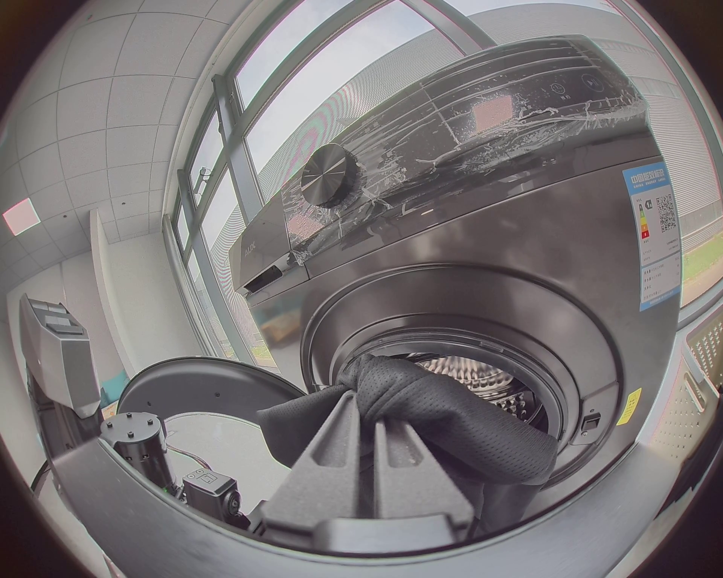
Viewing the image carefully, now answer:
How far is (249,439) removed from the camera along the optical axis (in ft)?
0.789

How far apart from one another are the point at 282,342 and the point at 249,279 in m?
0.121

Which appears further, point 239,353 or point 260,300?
point 239,353

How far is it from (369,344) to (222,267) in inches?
92.56

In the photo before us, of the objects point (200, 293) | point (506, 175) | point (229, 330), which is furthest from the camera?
point (200, 293)

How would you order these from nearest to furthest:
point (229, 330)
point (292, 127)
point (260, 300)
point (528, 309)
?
point (528, 309) < point (260, 300) < point (292, 127) < point (229, 330)

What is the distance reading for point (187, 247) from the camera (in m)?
2.387

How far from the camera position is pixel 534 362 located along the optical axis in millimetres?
136

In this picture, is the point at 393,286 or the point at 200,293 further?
the point at 200,293

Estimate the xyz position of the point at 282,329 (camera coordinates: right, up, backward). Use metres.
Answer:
(-0.130, -0.067, -0.304)

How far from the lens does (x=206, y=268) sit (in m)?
2.066

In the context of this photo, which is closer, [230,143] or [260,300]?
[260,300]

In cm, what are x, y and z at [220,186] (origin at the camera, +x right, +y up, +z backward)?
(-137.8, 100.1, -151.3)

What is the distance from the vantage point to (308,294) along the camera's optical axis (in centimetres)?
24.0

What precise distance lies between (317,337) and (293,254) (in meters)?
0.121

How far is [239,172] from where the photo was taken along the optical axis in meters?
1.128

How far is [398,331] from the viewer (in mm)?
202

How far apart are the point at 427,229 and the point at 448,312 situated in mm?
77

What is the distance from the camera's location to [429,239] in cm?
14.7

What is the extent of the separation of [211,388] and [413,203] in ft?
1.166

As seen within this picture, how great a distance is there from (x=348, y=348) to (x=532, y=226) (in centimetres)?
23.0

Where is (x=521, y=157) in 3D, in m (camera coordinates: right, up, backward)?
(0.105, 0.087, -0.091)

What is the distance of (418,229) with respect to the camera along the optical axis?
0.147m
